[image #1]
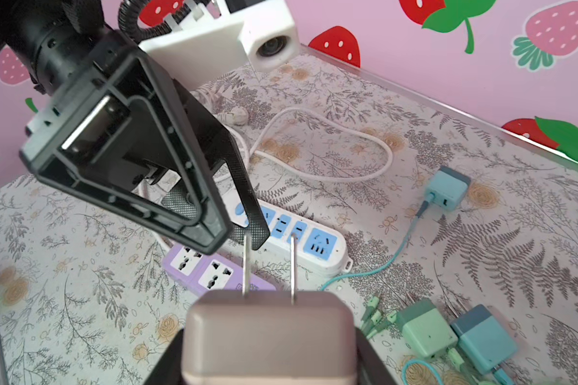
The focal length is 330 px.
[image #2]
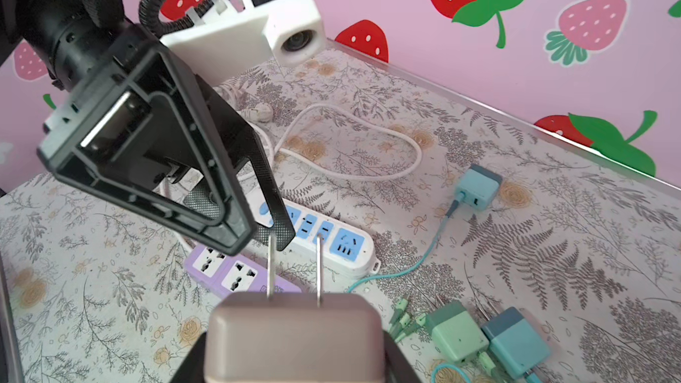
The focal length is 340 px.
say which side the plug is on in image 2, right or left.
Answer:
Right.
